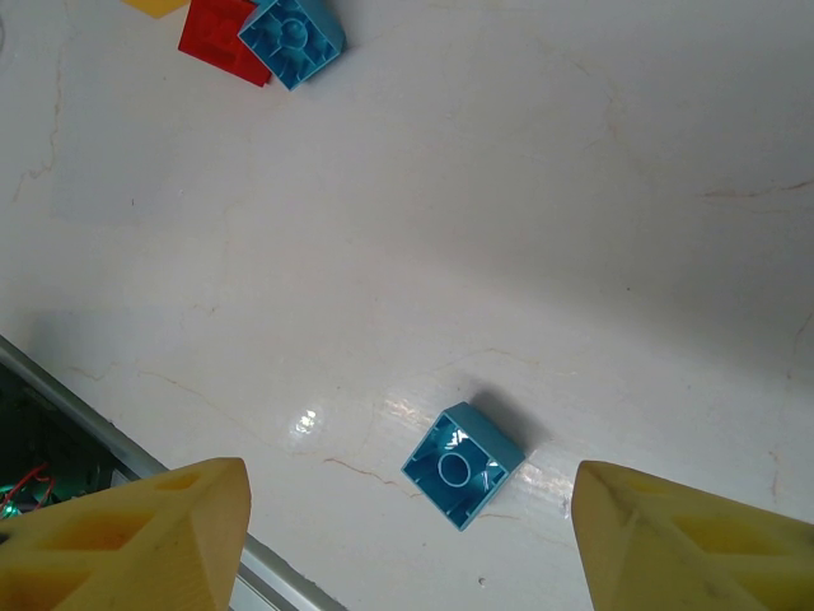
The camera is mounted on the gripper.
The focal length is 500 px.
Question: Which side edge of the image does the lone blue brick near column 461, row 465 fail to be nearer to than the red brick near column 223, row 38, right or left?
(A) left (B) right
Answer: A

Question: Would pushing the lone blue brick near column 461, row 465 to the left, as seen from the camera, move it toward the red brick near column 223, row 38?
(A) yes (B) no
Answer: A

